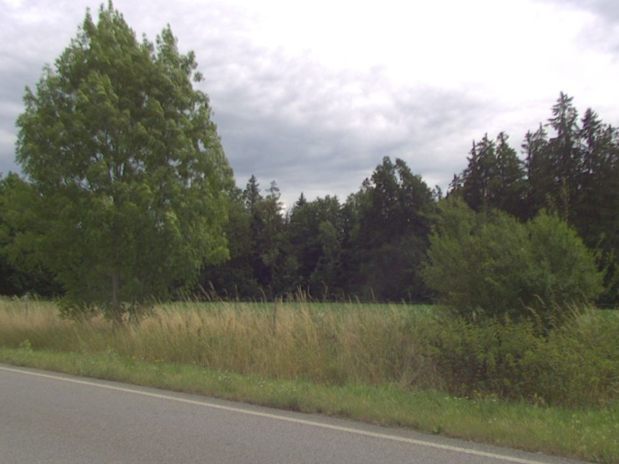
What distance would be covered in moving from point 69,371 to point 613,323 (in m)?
8.99

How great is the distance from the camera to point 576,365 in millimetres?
8282

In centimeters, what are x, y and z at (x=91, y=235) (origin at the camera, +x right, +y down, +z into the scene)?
(-582, 9, 1710)

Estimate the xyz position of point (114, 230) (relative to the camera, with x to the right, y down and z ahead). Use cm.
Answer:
(-587, -4, 1924)

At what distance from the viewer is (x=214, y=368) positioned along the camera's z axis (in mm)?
12300

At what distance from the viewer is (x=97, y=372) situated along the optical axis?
11.0m

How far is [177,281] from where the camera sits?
58.6 ft

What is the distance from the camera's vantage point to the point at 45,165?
61.6ft

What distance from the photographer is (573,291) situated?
33.0 feet

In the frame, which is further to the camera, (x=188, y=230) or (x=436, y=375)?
(x=188, y=230)

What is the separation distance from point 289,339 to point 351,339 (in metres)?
1.46

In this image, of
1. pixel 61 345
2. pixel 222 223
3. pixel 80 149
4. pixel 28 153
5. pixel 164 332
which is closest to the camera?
pixel 164 332

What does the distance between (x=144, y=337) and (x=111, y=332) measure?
305 centimetres

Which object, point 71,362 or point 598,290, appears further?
point 71,362

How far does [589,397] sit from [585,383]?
18.5 inches

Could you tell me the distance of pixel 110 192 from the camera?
1820 centimetres

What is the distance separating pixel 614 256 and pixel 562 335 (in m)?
1.46

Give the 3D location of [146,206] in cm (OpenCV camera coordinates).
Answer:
(-447, -69, 1757)

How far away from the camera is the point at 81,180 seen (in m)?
19.4

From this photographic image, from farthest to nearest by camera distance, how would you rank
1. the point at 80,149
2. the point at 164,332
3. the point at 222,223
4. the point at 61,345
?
the point at 222,223, the point at 80,149, the point at 61,345, the point at 164,332

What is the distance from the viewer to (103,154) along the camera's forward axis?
66.2 feet

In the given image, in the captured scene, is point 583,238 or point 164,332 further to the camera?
point 164,332

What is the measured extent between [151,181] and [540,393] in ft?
41.7
